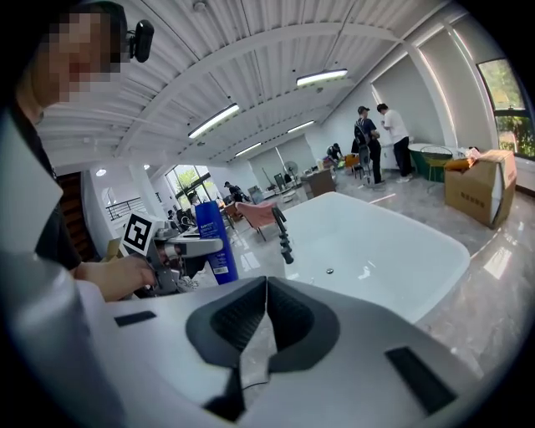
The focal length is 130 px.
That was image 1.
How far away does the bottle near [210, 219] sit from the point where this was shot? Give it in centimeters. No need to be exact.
24
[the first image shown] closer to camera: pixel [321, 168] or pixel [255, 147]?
pixel [321, 168]
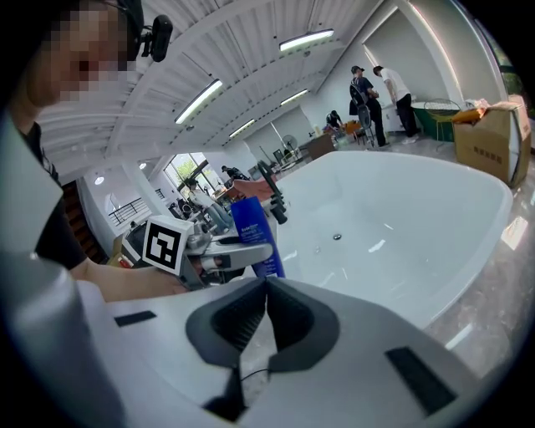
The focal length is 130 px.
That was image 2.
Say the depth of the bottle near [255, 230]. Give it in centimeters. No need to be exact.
20
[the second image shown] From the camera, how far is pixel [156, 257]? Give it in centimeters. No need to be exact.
14
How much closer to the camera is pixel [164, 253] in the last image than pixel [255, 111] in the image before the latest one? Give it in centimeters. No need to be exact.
265
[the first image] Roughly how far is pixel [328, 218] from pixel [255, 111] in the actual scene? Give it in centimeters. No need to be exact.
331
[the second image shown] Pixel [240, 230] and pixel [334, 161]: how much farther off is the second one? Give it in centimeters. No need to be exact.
100
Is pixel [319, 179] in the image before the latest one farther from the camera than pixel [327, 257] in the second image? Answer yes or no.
Yes.
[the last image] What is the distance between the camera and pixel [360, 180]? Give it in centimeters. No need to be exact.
89
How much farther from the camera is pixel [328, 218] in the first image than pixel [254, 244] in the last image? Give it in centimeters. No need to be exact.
127
